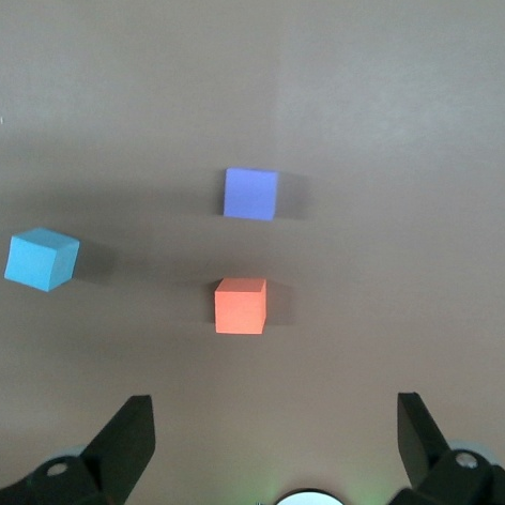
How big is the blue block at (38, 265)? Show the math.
Physical span: about 8.0 cm
Edge pixels: (32, 286), (50, 231)
Span in the image = sqrt((50 - 32)^2 + (286 - 231)^2) = 58 px
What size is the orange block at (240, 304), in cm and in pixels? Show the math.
Physical span: about 7.6 cm
Edge pixels: (240, 278), (240, 333)
Span in the image = 333 - 278 = 55 px
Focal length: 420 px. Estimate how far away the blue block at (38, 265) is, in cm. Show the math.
Distance = focal length * physical span / span in the image = 420 * 8.0 / 58 = 57.9 cm
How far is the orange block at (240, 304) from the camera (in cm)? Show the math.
Distance = focal length * physical span / span in the image = 420 * 7.6 / 55 = 58.0 cm
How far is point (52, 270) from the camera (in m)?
0.546
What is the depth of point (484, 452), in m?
0.672
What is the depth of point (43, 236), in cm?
56.6
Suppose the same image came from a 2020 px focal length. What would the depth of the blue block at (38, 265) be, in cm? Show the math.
Distance = focal length * physical span / span in the image = 2020 * 8.0 / 58 = 278.6 cm
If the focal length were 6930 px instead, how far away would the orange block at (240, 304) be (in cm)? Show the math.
Distance = focal length * physical span / span in the image = 6930 * 7.6 / 55 = 957.6 cm
